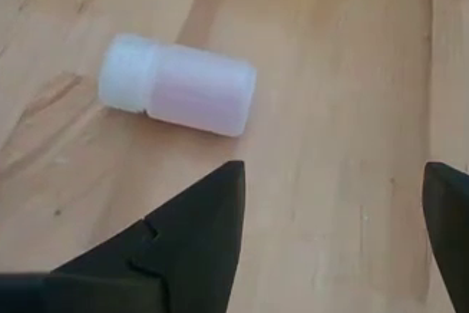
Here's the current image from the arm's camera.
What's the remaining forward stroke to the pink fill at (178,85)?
About 8.4 cm.
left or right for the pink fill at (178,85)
Left.
